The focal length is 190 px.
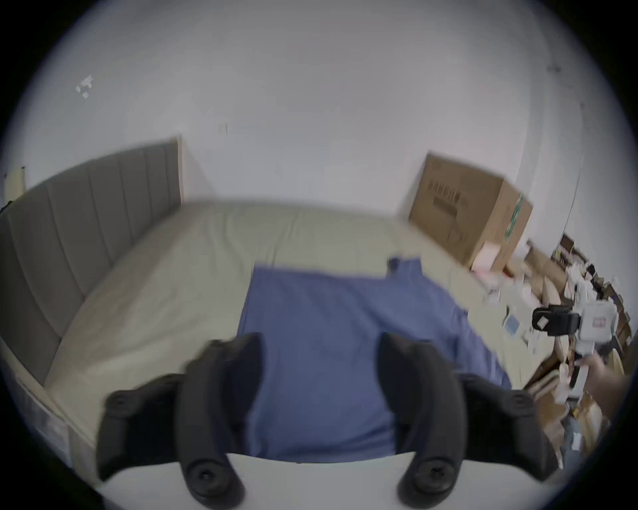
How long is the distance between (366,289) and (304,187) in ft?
2.454

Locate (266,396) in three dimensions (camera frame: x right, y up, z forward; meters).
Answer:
(-0.088, -0.236, 0.252)

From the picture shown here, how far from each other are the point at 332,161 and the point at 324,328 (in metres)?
0.917

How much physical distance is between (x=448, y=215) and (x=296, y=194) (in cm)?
89.3

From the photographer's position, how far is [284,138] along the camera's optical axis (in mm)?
876

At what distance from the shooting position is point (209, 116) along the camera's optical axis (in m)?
0.715

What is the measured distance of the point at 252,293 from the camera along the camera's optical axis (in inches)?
17.60

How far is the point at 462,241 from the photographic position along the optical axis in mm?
798

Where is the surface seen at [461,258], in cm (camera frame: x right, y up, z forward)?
(73.5, -1.2, 80.3)

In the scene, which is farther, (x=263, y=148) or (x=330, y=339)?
(x=263, y=148)

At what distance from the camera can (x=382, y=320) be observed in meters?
0.442

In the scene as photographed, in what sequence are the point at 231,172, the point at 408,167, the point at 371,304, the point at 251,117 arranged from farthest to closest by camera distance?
the point at 408,167 → the point at 231,172 → the point at 251,117 → the point at 371,304

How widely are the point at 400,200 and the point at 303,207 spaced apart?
2.217 ft

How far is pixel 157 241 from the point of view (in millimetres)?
553

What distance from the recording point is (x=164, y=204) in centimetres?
70.6

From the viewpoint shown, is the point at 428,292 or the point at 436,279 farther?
the point at 436,279

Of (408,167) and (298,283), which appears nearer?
(298,283)

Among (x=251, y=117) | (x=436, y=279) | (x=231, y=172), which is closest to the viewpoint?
(x=436, y=279)

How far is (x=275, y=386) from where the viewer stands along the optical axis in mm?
272

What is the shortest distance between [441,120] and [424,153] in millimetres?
299

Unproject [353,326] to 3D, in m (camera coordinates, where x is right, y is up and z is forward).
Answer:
(0.079, -0.164, 0.417)

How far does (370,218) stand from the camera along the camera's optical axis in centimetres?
109.4

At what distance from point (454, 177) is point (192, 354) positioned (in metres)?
1.314
